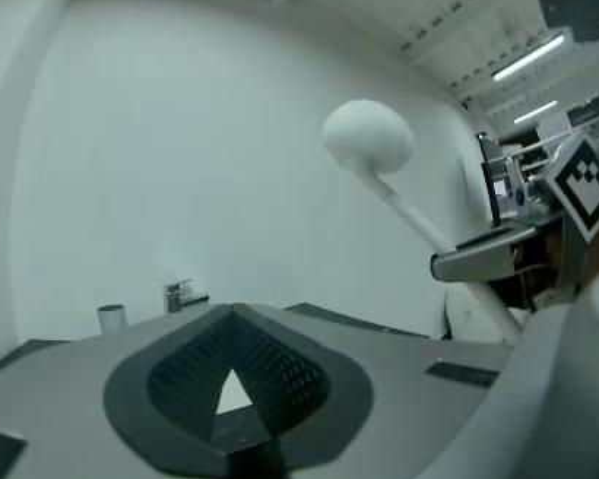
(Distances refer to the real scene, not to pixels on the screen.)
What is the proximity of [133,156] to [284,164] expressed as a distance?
0.683 meters

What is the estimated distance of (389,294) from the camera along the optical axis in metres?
1.427

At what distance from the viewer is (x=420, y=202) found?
61.94 inches

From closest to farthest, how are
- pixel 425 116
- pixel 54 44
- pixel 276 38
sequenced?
pixel 54 44
pixel 276 38
pixel 425 116

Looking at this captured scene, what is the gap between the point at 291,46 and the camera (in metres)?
1.143

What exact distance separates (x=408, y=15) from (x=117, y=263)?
9.763ft

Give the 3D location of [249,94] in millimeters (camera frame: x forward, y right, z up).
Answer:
(937, -223, 731)

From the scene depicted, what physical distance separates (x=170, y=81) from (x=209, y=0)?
2.700ft

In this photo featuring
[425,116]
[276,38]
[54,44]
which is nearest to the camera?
[54,44]

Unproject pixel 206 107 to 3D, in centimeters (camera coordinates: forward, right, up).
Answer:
(80.7, -39.5, 59.2)

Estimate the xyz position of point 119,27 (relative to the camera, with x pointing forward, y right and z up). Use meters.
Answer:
(0.522, -0.839, 1.051)

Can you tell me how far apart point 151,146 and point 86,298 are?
2.072 feet

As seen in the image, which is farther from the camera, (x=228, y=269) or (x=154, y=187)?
(x=228, y=269)

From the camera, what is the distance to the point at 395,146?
24.0 centimetres

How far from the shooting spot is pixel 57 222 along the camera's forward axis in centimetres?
47.5

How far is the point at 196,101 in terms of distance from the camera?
778 mm

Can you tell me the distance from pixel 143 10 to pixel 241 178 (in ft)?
3.787

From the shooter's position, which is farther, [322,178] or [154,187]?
[322,178]

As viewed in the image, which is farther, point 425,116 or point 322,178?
point 425,116

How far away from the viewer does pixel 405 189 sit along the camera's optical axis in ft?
4.773

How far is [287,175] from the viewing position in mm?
1034

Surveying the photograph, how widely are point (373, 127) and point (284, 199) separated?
0.807m

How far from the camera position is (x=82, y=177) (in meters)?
0.520
